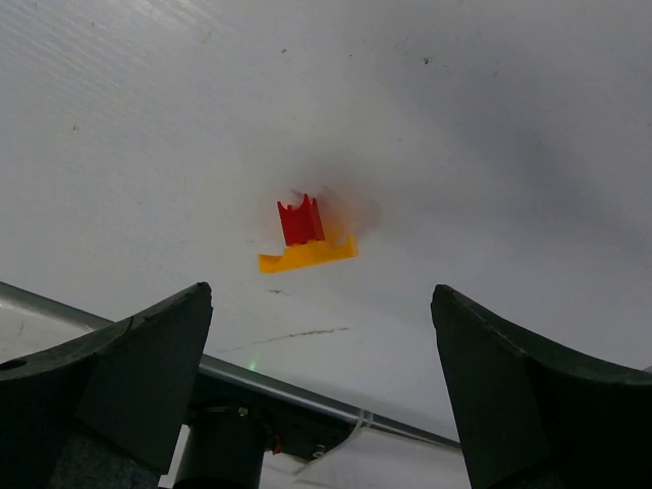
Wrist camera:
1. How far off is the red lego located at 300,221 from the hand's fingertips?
55 millimeters
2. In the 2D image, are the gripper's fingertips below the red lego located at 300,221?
yes
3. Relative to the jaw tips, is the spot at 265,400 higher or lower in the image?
lower
